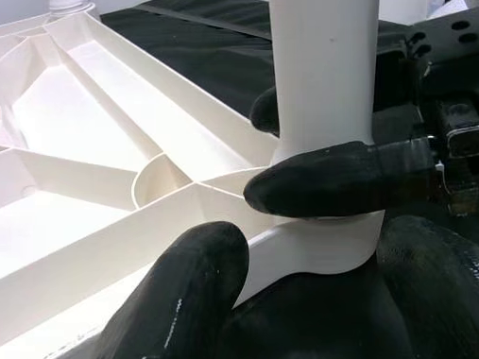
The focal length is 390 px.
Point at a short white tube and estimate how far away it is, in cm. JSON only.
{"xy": [324, 23], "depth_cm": 11.7}
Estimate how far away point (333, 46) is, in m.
0.122
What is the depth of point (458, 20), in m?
0.146
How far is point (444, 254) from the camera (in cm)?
7.2
